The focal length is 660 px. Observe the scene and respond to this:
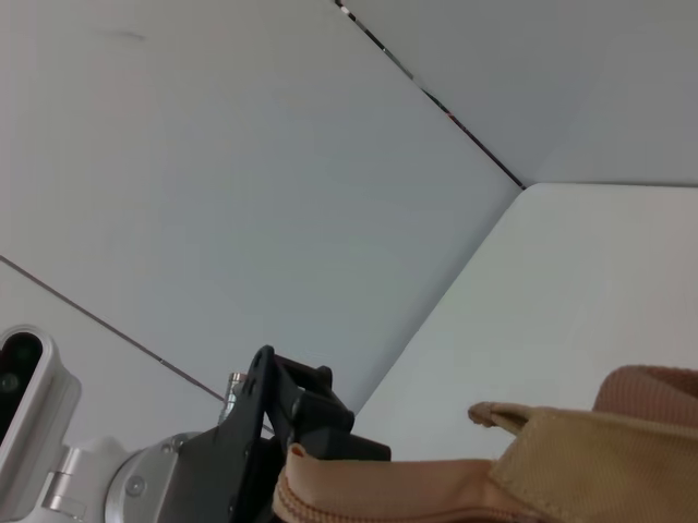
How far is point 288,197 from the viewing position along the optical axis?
2.312ft

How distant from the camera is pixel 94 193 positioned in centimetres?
63.2

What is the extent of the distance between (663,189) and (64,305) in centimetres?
56.0

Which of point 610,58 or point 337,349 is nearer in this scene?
point 610,58

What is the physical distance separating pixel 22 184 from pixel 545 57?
0.474 meters

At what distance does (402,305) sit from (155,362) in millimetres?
281

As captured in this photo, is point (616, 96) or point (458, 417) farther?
point (458, 417)

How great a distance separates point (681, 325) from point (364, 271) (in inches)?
13.91

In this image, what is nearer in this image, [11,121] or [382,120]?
[11,121]

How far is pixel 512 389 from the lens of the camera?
57.7 cm

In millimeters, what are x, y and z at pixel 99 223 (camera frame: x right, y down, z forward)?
(-246, -37, 637)

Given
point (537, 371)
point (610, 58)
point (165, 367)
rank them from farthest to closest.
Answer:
point (165, 367), point (537, 371), point (610, 58)

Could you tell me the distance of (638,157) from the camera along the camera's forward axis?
577mm

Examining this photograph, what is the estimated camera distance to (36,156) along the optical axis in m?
0.610

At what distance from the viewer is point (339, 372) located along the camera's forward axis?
0.750 meters

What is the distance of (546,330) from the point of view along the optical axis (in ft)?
1.926

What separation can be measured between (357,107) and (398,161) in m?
0.077

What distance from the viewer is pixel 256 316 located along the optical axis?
0.708 metres

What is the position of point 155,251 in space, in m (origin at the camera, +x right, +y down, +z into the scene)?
(-0.200, -0.012, 0.659)

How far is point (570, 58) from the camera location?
0.522m

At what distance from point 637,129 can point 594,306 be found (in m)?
0.149

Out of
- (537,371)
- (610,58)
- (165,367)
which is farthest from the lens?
(165,367)

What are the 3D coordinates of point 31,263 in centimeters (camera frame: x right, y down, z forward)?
(-30.2, 0.0, 61.9)
